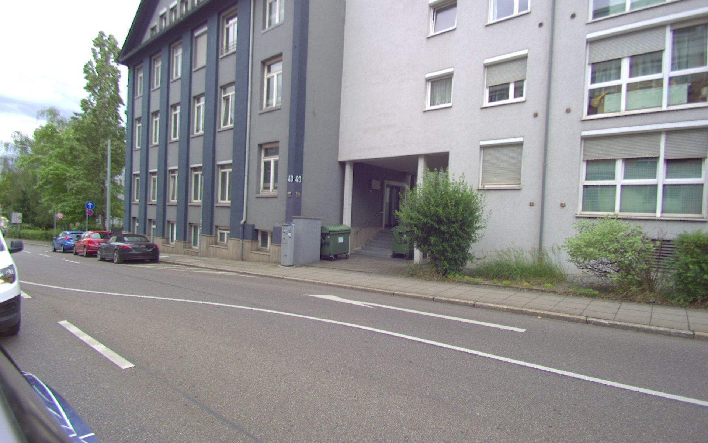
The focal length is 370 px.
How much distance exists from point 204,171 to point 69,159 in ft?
84.9

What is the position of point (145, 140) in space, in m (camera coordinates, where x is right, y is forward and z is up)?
(-14.00, 25.33, 5.34)

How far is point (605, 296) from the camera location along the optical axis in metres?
8.12

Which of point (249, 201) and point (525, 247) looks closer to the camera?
point (525, 247)

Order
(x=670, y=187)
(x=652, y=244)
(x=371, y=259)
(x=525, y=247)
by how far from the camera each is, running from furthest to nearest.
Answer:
(x=371, y=259) → (x=525, y=247) → (x=670, y=187) → (x=652, y=244)

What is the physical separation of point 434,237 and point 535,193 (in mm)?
3651

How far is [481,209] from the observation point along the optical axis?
1076 cm

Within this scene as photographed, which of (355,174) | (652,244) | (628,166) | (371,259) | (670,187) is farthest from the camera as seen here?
(355,174)

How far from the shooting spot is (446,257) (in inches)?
419

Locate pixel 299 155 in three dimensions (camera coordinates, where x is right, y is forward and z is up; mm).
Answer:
(-2016, 15101, 2573)

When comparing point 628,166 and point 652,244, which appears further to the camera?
point 628,166

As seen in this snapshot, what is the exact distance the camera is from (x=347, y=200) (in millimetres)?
16844

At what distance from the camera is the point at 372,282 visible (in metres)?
10.7

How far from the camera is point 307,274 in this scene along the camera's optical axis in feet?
41.5

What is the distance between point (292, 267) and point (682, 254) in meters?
11.4

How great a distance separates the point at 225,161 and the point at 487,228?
13008 mm

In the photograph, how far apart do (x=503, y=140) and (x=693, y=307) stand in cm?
671

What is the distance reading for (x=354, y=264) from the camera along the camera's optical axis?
1455 centimetres

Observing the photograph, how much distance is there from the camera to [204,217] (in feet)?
64.7

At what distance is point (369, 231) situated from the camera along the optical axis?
18800 mm

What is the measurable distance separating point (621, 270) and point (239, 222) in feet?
48.1

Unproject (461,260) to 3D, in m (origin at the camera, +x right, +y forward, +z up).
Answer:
(3.30, 10.77, -1.14)

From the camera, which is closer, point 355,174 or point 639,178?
point 639,178
